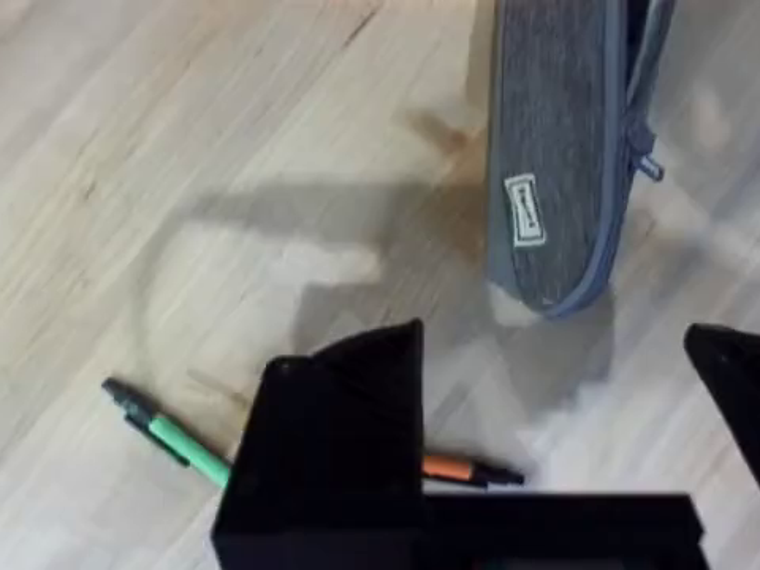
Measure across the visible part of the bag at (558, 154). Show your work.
Real span ~ 8.7 cm
Opposite edges: (487, 151), (652, 160)
Span in pixels = sqrt((652 - 487)**2 + (160 - 151)**2) = 165 px
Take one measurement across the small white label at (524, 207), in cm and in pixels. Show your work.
Real span ~ 3.8 cm
Opposite edges: (519, 175), (530, 246)
Span in pixels = sqrt((530 - 519)**2 + (246 - 175)**2) = 72 px
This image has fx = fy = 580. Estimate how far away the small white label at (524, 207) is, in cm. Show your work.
Depth = focal length * real span / span in pixels = 580 * 3.8 / 72 = 30.6 cm
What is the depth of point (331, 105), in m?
0.329
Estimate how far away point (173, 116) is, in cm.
31.8
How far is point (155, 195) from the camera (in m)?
0.317
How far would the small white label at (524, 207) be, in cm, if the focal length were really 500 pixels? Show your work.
Depth = focal length * real span / span in pixels = 500 * 3.8 / 72 = 26.4 cm
